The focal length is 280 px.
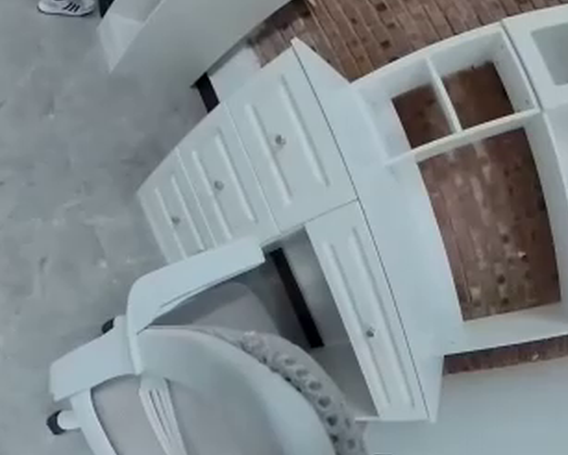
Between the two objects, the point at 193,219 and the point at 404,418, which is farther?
the point at 193,219

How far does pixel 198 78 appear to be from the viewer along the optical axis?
4.851ft

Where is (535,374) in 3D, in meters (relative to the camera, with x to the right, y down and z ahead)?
(1.080, 0.547, 0.802)

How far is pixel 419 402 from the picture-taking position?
565mm

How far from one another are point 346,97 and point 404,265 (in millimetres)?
492

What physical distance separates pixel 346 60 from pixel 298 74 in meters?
0.71

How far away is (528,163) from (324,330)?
1.19m

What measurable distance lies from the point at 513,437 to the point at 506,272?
2.142ft

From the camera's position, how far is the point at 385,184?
80.2 centimetres

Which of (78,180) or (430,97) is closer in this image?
(78,180)

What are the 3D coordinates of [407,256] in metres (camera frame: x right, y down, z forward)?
(0.342, 0.067, 0.738)

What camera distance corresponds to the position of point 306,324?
141.9cm

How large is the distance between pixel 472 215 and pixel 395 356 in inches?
29.04

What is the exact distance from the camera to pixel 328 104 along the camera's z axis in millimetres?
642

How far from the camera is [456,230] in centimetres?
104.6

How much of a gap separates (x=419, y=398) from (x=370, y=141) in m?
0.73

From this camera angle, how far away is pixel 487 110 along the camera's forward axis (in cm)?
92.3

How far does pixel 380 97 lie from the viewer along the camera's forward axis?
1.01m

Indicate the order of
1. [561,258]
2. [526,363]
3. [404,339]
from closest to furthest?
[404,339], [561,258], [526,363]

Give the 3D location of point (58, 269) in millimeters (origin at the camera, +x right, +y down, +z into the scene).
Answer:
(-646, 75, 705)

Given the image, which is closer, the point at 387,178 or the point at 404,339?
the point at 404,339

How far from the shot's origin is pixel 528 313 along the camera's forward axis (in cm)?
81.8

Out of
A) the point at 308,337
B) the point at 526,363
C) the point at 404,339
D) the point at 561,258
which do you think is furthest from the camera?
the point at 308,337
